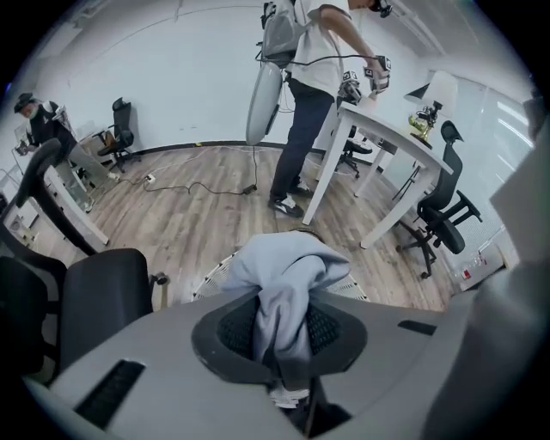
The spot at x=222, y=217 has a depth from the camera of 901 mm.
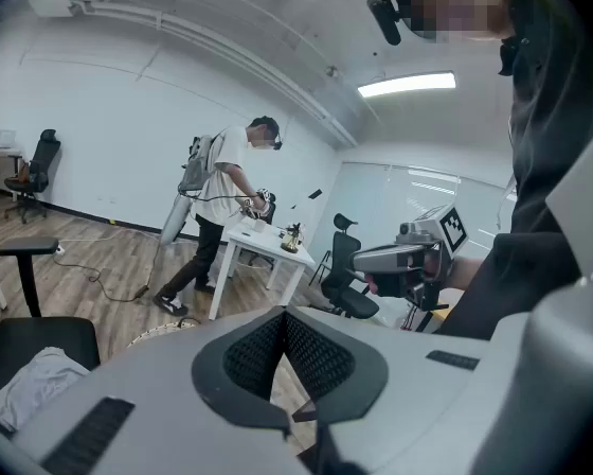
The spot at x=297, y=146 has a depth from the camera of 2676 mm.
